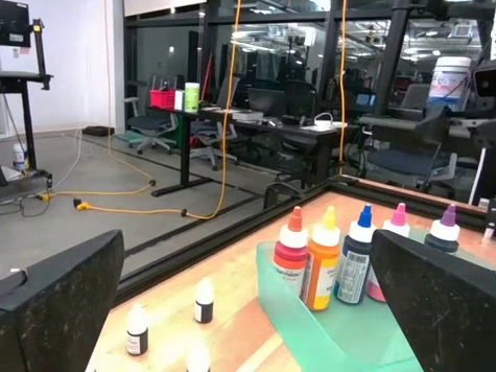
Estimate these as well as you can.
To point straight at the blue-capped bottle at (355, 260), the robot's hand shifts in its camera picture down.
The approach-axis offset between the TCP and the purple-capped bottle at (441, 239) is 249 mm.
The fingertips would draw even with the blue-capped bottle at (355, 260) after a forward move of 227 mm.
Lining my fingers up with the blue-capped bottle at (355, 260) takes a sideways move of 139 mm right.
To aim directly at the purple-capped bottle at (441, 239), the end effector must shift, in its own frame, down.
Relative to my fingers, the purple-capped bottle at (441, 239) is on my right.
